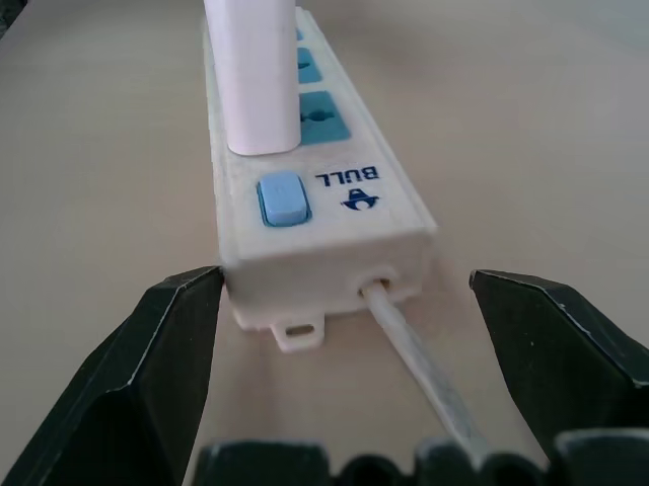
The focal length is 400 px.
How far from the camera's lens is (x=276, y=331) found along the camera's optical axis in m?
0.115

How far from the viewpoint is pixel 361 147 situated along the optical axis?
124 millimetres

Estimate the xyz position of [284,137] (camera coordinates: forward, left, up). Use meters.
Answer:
(0.117, 0.010, 0.031)

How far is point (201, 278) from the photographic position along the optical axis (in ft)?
0.291

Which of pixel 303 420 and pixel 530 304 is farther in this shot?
pixel 303 420

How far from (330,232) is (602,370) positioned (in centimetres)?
6.3

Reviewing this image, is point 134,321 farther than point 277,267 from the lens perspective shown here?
No

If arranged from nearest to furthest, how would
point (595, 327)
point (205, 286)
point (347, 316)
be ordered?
point (595, 327)
point (205, 286)
point (347, 316)

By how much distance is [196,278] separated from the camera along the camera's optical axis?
87 mm

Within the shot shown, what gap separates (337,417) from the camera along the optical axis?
109 millimetres

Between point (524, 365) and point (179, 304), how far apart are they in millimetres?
69

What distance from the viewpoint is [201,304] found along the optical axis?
0.284 ft

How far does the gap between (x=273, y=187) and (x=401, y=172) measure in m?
0.039

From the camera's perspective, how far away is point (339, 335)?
12.4 cm

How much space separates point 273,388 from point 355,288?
3.7 centimetres

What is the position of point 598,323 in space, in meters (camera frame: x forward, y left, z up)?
(0.066, -0.047, -0.014)

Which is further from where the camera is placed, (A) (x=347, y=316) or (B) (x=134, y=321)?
(A) (x=347, y=316)

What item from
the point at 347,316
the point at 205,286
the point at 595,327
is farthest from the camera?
the point at 347,316

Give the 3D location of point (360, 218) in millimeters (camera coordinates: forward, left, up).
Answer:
(106, -11, 7)

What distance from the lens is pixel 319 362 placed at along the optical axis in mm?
119

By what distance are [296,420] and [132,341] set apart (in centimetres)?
6.0

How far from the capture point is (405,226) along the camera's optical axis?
0.345ft
